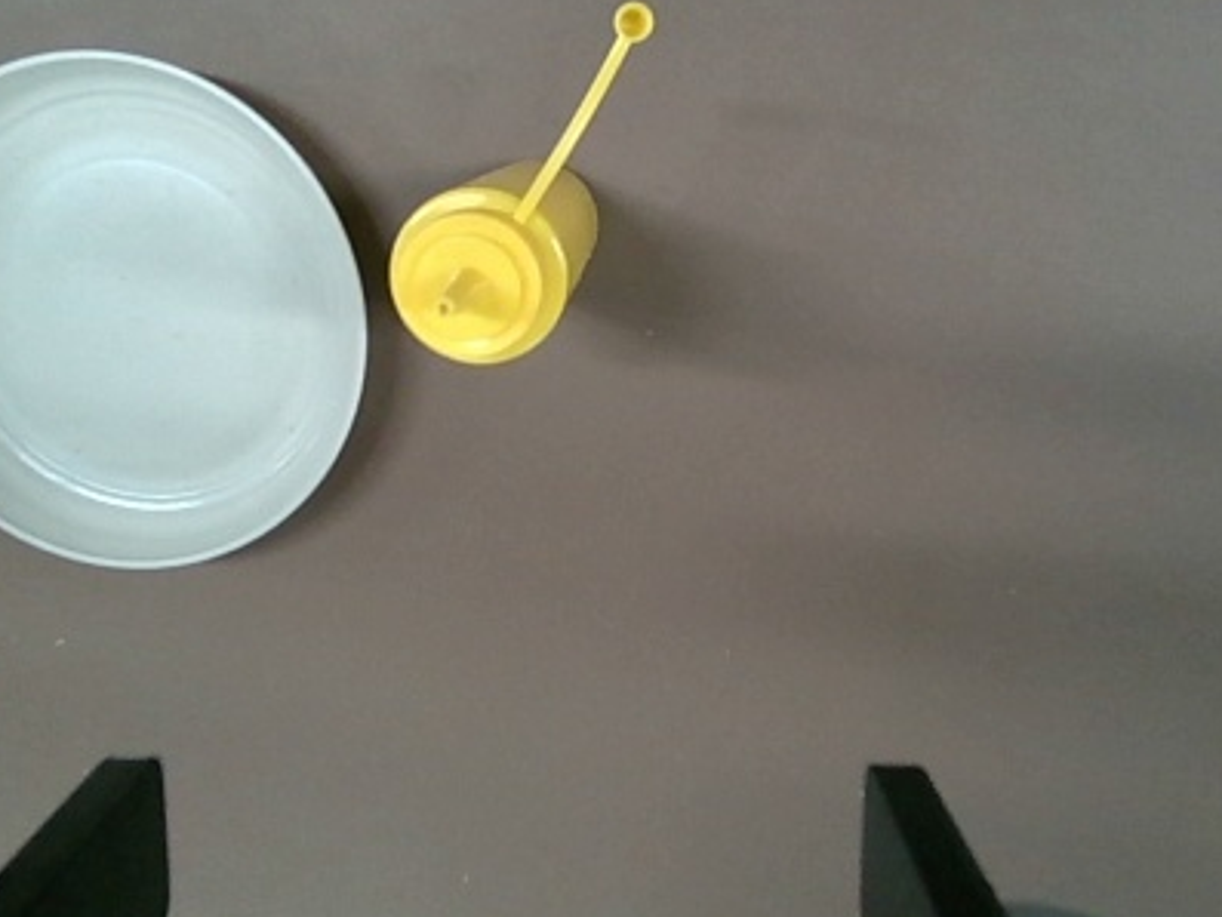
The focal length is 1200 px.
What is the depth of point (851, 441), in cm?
45.5
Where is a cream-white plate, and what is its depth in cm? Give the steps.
Position in the image: (115, 300)
Edge pixels: (113, 53), (113, 564)
Size in pixels = 564 − 53 = 511 px
Actual size ≈ 19.7 cm
Depth = focal length × actual size ÷ size in pixels = 1200 × 19.7 ÷ 511 = 46.3 cm
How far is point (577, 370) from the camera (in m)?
0.460
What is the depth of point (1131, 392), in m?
0.443
